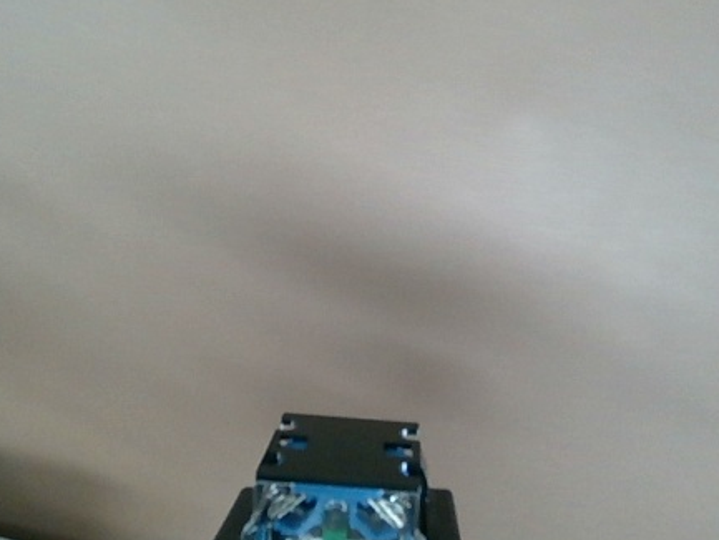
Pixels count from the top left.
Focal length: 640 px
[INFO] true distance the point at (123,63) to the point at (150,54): 1.7 centimetres.
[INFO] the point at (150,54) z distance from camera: 36.1 centimetres.
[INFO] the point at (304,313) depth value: 35.9 centimetres.
